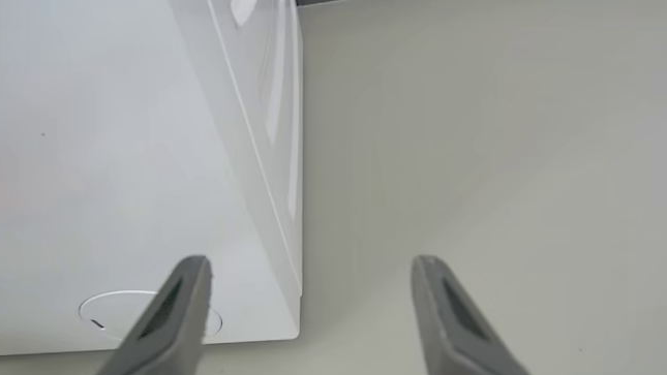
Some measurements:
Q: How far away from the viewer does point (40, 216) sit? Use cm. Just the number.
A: 29.1
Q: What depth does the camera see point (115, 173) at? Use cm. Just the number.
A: 26.6
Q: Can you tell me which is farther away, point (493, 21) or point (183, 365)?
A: point (493, 21)
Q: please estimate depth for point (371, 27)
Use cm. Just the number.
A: 79.1
